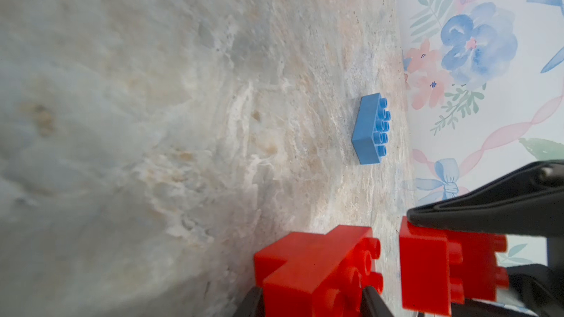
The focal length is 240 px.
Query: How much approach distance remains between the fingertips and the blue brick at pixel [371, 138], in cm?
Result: Looks like 13.1 cm.
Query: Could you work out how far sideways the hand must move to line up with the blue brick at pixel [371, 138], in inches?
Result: Something like 2.0 in right.
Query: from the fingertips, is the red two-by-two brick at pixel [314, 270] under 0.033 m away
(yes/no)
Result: yes
